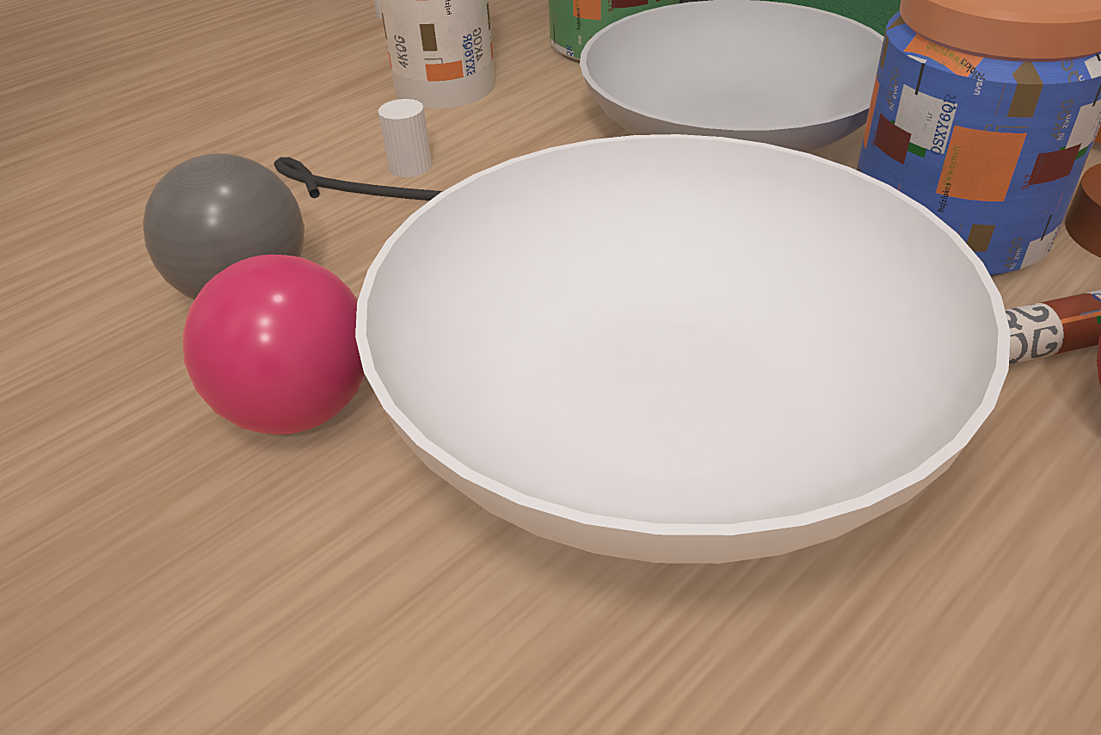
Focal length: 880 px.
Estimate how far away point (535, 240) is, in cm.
32.9
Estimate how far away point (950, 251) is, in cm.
27.2
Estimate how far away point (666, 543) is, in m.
0.197
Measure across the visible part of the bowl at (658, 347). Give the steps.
True span ≈ 17.5 cm
Edge pixels: (357, 341), (1008, 356)
Apparent span = √((1008 − 357)² + (356 − 341)²) = 651 px
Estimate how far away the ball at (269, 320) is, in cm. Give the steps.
True span ≈ 5.4 cm
Edge pixels: (263, 255), (280, 434)
Apparent span = √((280 − 263)² + (434 − 255)²) = 180 px
Distance from the camera = focal length × true span ÷ apparent span = 880 × 5.4 ÷ 180 = 26.4 cm
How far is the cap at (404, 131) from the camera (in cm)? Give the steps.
True span ≈ 3.5 cm
Edge pixels: (398, 99), (413, 177)
Apparent span = √((413 − 398)² + (177 − 99)²) = 79 px
Distance from the camera = focal length × true span ÷ apparent span = 880 × 3.5 ÷ 79 = 39.0 cm
